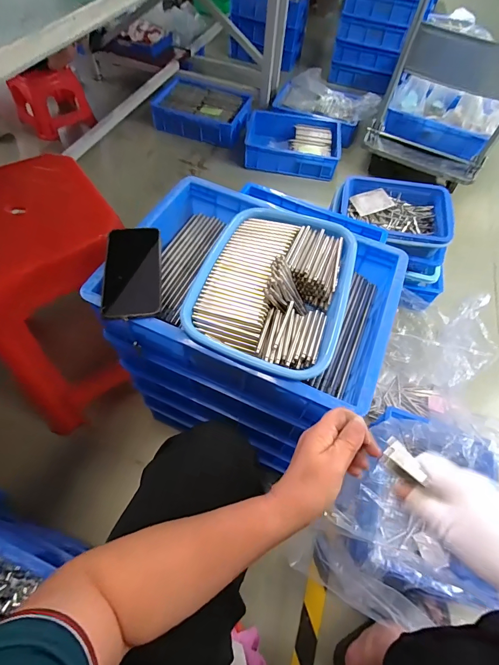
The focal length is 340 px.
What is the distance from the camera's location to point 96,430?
0.809 metres

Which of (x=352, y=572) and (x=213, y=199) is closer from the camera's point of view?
(x=213, y=199)

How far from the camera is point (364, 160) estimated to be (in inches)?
61.48

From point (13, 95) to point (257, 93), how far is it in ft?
3.531

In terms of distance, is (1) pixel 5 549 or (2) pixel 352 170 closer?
(1) pixel 5 549

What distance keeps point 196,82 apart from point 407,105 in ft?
3.167

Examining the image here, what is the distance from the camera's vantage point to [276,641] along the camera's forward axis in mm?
657

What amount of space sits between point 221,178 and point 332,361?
50.18 inches

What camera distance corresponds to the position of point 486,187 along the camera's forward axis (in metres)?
1.530

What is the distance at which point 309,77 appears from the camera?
5.293 ft

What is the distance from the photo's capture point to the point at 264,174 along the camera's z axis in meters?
1.504

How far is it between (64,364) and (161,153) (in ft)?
3.769

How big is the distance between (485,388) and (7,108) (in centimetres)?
215.9

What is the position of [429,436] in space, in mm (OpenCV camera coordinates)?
(377, 218, 710)

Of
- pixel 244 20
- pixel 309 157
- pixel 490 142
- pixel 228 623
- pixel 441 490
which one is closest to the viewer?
pixel 441 490

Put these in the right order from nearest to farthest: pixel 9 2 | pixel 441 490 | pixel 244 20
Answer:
1. pixel 441 490
2. pixel 9 2
3. pixel 244 20

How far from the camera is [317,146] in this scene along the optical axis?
1.515 meters

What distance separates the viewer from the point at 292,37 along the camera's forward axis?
1848 millimetres

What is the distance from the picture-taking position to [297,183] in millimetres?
1540

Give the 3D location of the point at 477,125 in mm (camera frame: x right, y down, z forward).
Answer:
(850, -773, 1267)

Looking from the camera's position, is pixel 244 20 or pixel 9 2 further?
pixel 244 20

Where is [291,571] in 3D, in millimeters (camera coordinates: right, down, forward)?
(87, 498, 708)

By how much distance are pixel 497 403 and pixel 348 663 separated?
769 mm
